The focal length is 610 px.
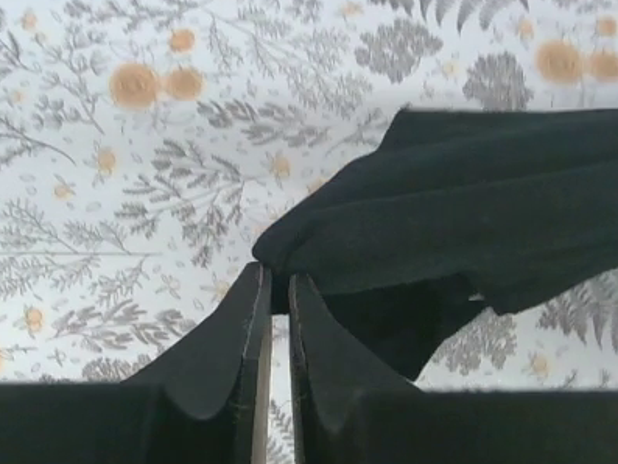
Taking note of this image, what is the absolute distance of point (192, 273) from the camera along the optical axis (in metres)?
0.465

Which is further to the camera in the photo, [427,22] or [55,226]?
[427,22]

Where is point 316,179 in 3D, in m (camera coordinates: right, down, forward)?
(0.006, -0.042, 0.487)

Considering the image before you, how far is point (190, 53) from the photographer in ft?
1.631

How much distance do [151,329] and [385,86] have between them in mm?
270

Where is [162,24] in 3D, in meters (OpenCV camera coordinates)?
(-0.123, -0.175, 0.500)

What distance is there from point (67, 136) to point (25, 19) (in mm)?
111

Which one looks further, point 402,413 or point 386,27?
point 386,27

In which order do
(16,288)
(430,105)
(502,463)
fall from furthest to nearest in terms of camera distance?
(430,105), (16,288), (502,463)

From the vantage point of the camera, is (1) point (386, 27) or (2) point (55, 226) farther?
(1) point (386, 27)

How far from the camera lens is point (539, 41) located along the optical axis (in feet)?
1.724

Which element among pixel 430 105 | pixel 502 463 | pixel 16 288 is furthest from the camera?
pixel 430 105

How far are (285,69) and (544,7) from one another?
0.771ft

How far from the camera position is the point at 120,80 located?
0.488 meters

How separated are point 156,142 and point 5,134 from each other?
0.396 ft

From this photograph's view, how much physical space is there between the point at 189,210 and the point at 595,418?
454mm

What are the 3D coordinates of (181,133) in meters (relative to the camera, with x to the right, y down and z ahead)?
(-0.103, -0.080, 0.484)

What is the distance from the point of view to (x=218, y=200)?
0.477 meters

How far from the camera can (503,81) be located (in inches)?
20.30

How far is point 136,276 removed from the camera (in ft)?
1.514

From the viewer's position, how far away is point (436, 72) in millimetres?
512

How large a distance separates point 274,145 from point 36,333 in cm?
23.1

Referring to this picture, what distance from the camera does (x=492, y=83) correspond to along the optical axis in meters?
0.515
